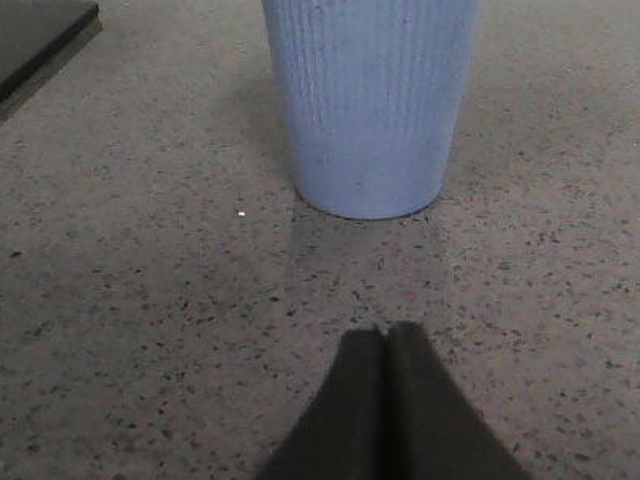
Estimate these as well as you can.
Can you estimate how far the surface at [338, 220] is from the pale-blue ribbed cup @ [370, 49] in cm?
Approximately 6.8 cm

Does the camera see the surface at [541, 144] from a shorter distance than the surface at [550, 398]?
No

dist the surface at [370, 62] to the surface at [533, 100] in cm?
Approximately 16.0 cm

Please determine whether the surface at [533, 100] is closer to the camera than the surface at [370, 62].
No

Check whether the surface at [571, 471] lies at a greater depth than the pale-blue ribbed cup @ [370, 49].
No

